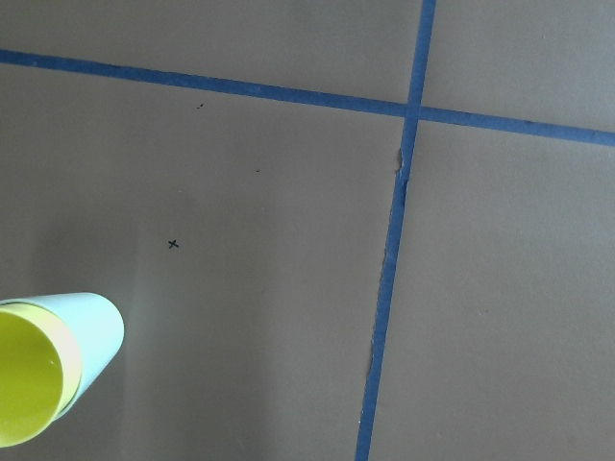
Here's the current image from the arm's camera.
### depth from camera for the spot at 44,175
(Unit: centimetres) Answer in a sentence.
The camera is 33.5 cm from the spot at 44,175.

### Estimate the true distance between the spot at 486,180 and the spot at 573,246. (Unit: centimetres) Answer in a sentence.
The distance is about 8.4 cm.

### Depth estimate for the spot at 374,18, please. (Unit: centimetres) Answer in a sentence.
Its depth is about 33.2 cm.

